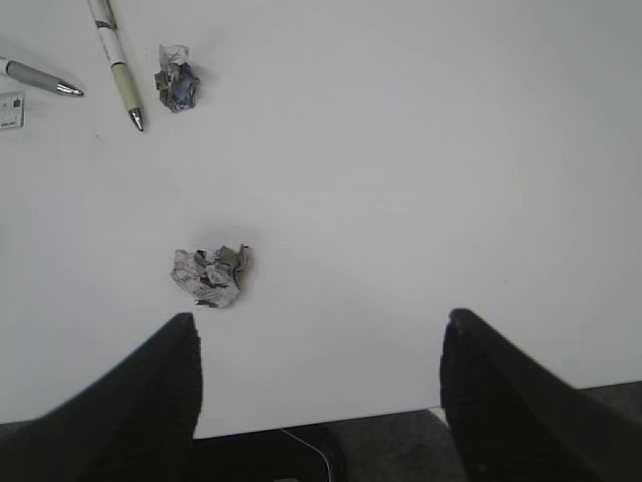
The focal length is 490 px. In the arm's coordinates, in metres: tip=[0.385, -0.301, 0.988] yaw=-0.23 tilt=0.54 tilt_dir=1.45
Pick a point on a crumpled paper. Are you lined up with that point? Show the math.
Crumpled paper: pixel (212, 276)
Where the gripper would land: (333, 294)
Error right in the image ~ -0.077 m
Error up in the image ~ 0.013 m
Image right, in the arm's axes = (cos(yaw), sin(yaw)) = (cos(-0.23), sin(-0.23)) = (0.974, -0.228)
Image up, in the arm's axes = (-sin(yaw), cos(yaw)) = (0.228, 0.974)
Move = error right * image right + error up * image up = -0.077 * (0.974, -0.228) + 0.013 * (0.228, 0.974) = (-0.072, 0.030) m
Target = tip + move = (0.385, -0.301) + (-0.072, 0.030) = (0.313, -0.271) m
Length of the move = sqrt((-0.072)**2 + 0.030**2) = 0.078 m
Lined up (within 0.02 m)? 0.078 >= 0.02, so no
